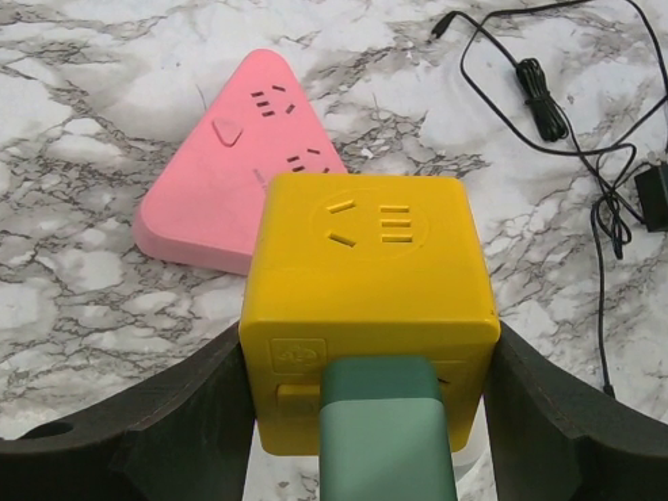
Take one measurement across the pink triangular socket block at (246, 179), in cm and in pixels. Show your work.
True span ≈ 11.7 cm
Endpoints: (186, 263), (307, 98)
Span in pixels = √((307 - 186)² + (263 - 98)²) = 205 px
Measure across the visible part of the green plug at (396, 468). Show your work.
True span ≈ 2.5 cm
Endpoints: (320, 470), (452, 468)
Span in pixels = √((452 - 320)² + (470 - 468)²) = 132 px
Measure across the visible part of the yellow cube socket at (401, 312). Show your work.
True span ≈ 5.7 cm
Endpoints: (241, 316), (496, 310)
Span in pixels = √((496 - 241)² + (316 - 310)²) = 255 px
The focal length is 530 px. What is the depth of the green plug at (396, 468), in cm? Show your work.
Depth = focal length · true span / span in pixels = 530 · 2.5 / 132 = 10.0 cm
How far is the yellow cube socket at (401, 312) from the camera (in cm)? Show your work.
Depth = focal length · true span / span in pixels = 530 · 5.7 / 255 = 11.8 cm
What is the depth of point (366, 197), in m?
0.147
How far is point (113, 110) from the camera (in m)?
0.299
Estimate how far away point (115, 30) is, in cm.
30.9
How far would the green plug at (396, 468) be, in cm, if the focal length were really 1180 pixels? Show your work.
Depth = focal length · true span / span in pixels = 1180 · 2.5 / 132 = 22.3 cm
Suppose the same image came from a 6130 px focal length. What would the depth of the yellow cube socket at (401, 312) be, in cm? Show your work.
Depth = focal length · true span / span in pixels = 6130 · 5.7 / 255 = 137.0 cm
